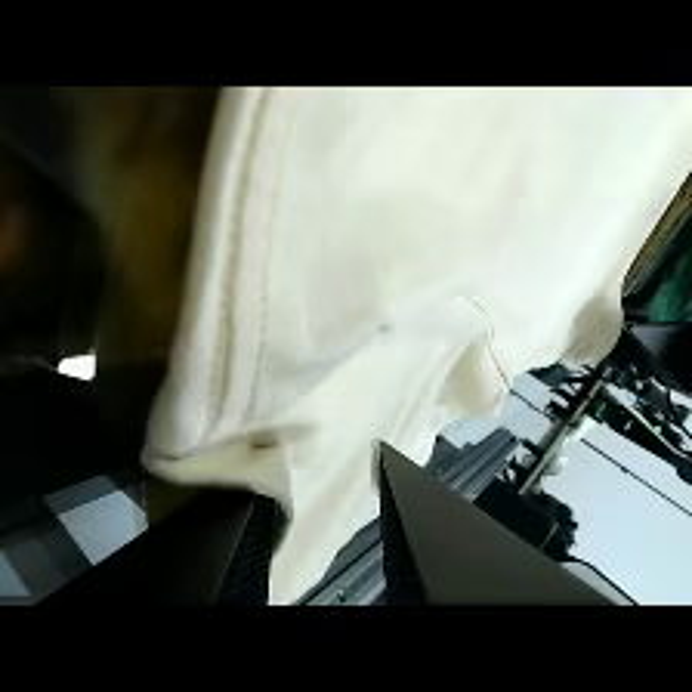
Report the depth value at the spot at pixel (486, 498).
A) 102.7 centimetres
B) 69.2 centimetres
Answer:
B)
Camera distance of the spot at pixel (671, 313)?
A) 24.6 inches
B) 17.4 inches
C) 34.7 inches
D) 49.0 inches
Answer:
C)
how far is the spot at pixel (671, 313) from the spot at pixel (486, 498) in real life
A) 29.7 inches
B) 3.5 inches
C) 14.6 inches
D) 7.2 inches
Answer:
C)
